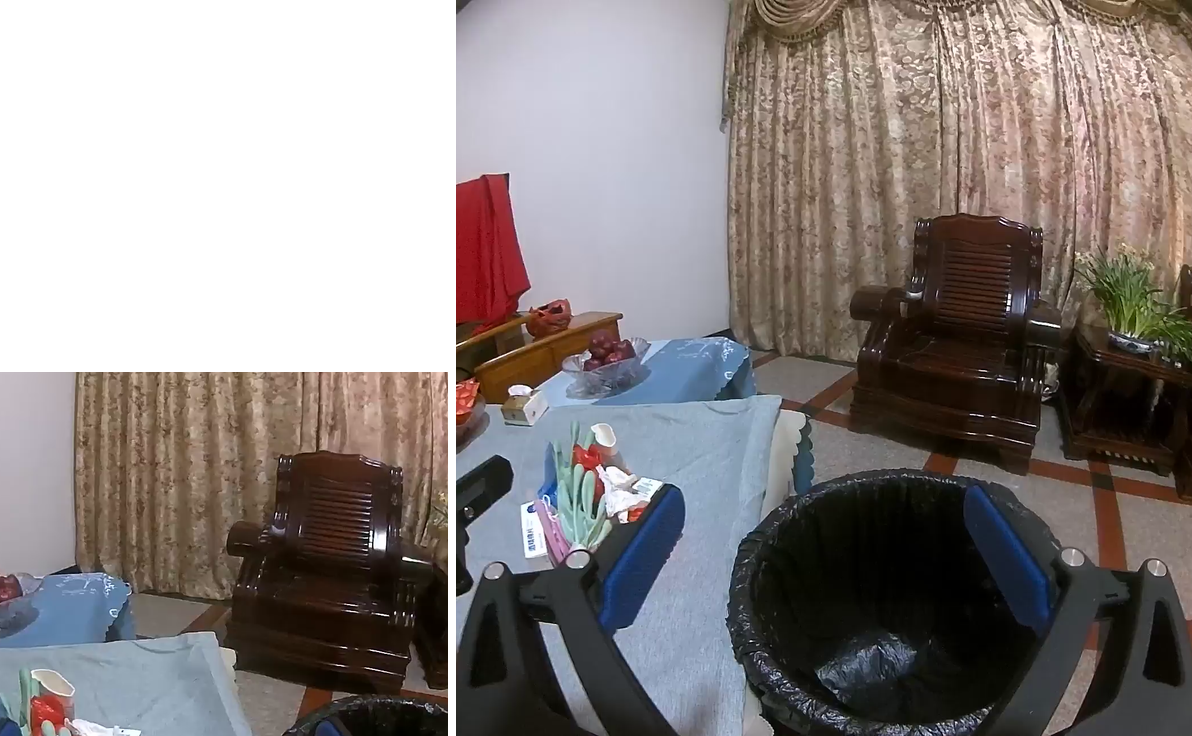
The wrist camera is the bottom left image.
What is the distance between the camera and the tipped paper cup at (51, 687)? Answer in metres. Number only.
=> 0.376
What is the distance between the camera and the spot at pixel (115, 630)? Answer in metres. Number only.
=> 1.081
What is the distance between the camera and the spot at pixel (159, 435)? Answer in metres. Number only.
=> 2.307
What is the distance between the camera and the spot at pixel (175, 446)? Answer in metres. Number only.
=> 2.306
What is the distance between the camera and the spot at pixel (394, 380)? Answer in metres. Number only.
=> 1.774
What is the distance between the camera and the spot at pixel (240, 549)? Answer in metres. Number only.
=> 1.453
